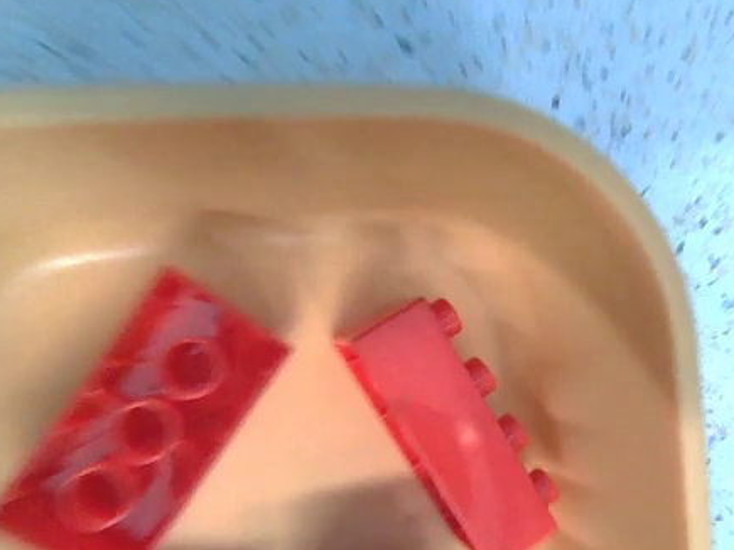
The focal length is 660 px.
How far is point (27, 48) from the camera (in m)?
0.150
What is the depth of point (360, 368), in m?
0.150
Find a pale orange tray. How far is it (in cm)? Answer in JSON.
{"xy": [321, 206], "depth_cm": 15.4}
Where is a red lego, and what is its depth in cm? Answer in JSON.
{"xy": [125, 456], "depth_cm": 13.6}
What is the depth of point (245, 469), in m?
0.165
